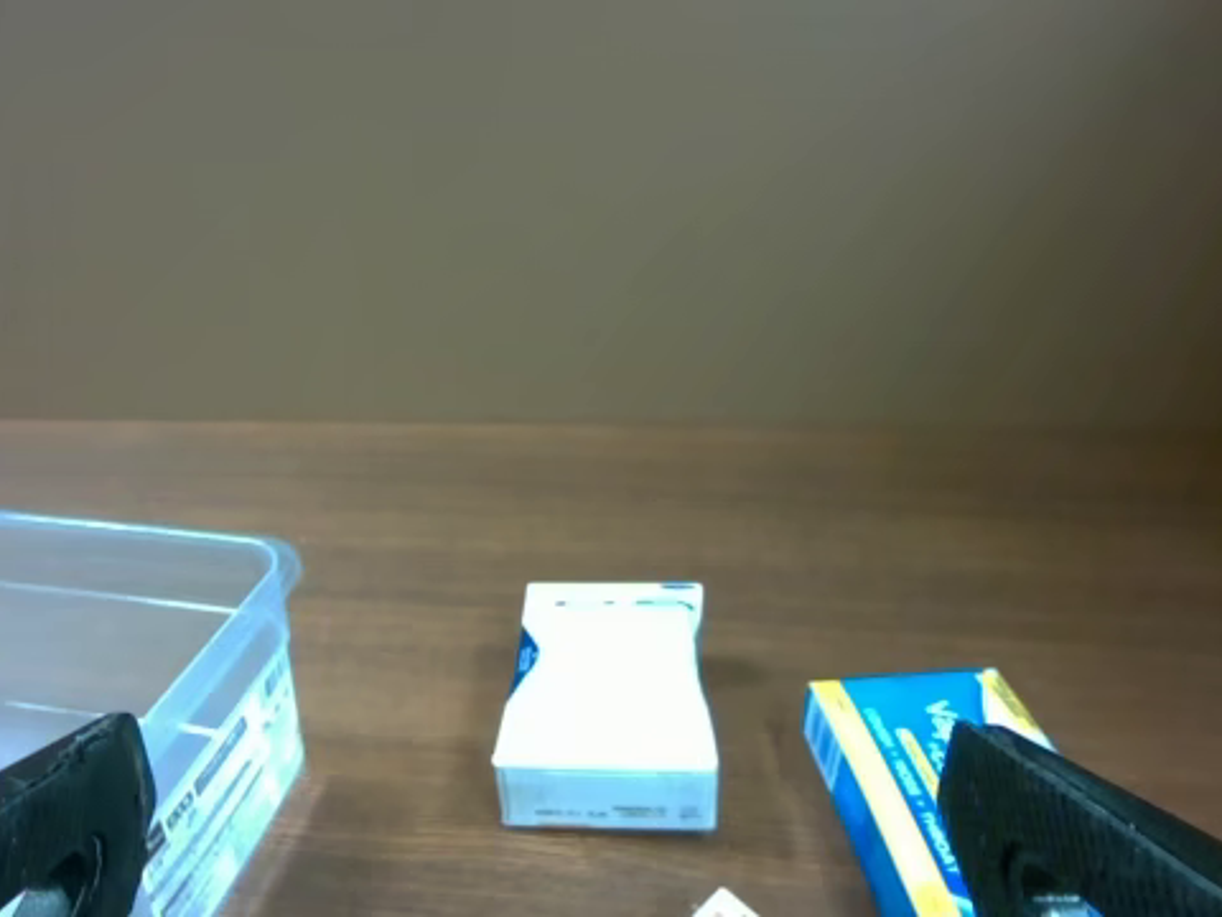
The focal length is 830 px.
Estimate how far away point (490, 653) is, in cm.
40.1
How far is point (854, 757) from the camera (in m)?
0.303
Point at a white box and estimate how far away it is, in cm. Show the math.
Location: (607, 742)
Endpoints: (507, 706), (706, 706)
Size in the image = 706 − 507 = 199 px
Physical size ≈ 7.5 cm
Distance = focal length × physical size / size in the image = 830 × 7.5 / 199 = 31.3 cm
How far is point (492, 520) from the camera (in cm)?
51.3
